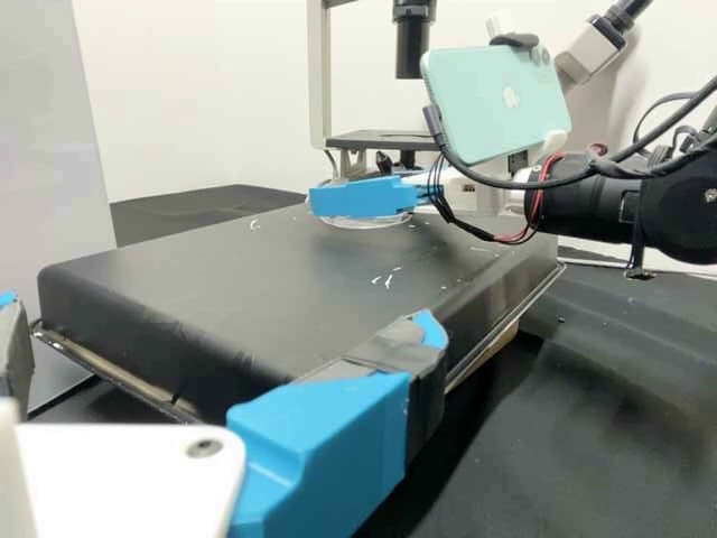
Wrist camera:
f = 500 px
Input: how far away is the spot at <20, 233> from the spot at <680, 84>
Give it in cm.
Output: Approx. 63 cm.
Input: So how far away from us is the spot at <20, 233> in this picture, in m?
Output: Approx. 0.32 m.
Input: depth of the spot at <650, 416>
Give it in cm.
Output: Approx. 36 cm.
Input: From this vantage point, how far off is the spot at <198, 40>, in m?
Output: Approx. 1.01 m.
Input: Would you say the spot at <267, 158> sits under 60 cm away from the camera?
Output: No.
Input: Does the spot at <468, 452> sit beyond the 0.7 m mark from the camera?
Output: No.
